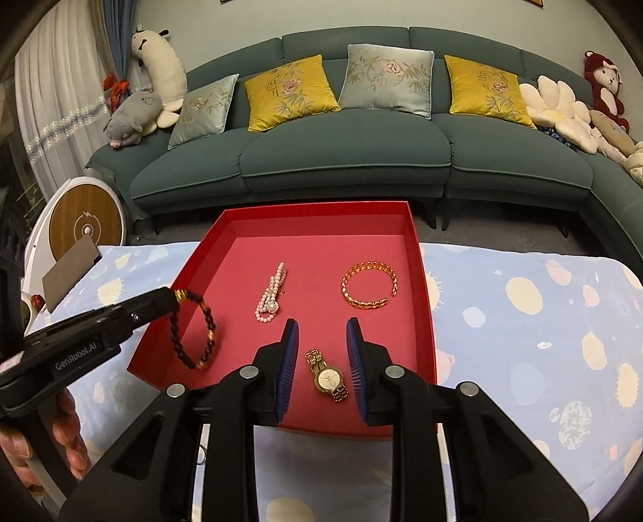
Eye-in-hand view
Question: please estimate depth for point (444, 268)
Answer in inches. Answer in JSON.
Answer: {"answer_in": 9.7}

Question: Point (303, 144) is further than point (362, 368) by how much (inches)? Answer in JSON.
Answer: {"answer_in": 25.7}

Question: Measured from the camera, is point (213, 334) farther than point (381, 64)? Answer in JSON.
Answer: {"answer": false}

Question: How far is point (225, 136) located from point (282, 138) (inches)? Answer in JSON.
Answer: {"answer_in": 13.9}

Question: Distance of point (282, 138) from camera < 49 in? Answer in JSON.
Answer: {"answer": true}

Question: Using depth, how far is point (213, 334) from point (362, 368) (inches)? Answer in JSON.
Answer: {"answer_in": 7.2}

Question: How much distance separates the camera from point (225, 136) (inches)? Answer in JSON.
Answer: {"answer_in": 37.1}

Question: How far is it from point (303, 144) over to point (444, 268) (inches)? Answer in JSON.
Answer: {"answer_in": 25.6}

